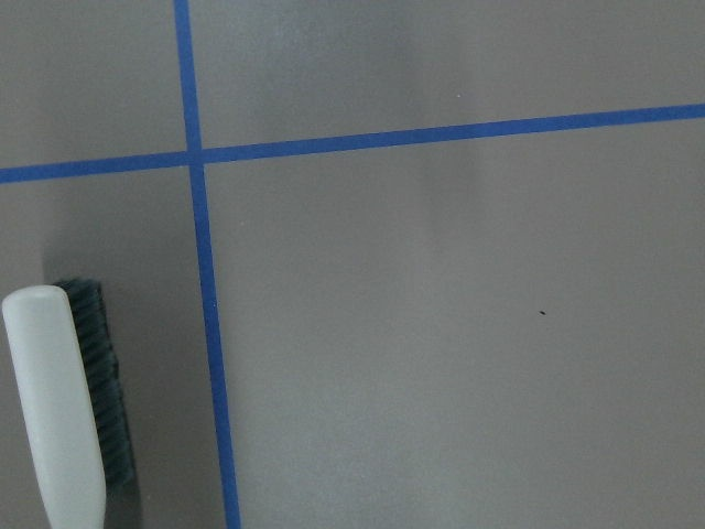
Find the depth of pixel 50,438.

301 millimeters

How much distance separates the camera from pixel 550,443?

368 millimeters

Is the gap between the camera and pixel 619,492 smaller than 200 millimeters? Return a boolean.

false

